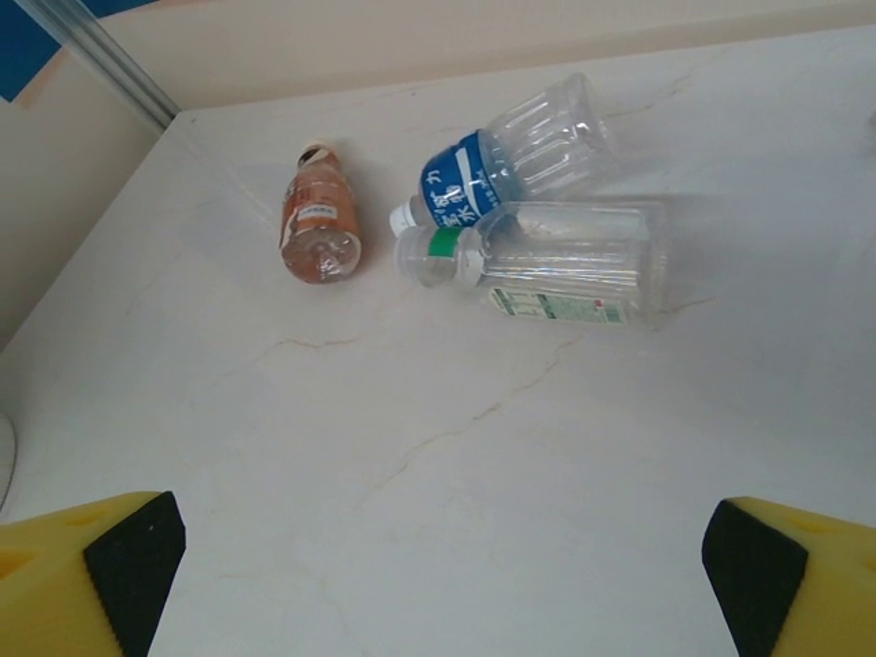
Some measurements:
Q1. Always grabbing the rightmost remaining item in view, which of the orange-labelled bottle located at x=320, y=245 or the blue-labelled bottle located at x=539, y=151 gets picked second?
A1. the orange-labelled bottle

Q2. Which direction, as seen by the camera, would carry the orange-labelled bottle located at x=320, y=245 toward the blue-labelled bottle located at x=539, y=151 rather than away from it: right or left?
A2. right

